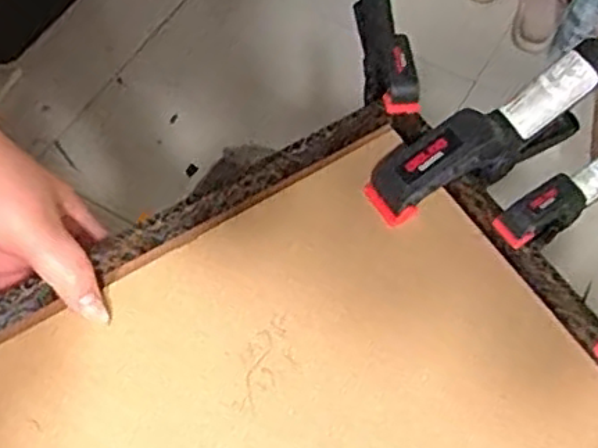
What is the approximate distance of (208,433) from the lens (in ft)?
1.33

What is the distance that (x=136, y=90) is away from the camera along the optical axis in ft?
5.06

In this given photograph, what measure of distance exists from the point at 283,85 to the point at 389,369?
1.20 m

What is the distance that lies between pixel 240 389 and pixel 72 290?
100mm

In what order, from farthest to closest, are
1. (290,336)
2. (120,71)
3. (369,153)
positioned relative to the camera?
(120,71)
(369,153)
(290,336)

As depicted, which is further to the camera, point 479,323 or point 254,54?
point 254,54

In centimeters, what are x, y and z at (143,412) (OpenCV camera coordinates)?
(-7.9, 9.6, 40.7)

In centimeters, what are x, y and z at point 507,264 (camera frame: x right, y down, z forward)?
(11.8, 2.3, 45.6)

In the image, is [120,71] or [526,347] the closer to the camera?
[526,347]

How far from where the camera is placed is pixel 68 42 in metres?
1.61

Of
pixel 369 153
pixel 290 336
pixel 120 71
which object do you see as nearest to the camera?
pixel 290 336

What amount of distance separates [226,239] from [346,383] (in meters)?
0.10

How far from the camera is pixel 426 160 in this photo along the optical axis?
44.9 centimetres

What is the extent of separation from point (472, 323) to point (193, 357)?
15.3 cm

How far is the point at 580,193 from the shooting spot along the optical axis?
0.46 metres

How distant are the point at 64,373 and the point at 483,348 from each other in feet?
0.73

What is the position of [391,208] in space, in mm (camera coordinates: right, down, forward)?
(53, -9, 457)

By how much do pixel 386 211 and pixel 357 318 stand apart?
0.07 m

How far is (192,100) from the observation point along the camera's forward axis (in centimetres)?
155.2

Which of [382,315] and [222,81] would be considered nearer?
[382,315]

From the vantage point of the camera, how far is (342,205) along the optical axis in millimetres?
474

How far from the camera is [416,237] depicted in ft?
1.53

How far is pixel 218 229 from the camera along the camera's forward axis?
0.46 meters
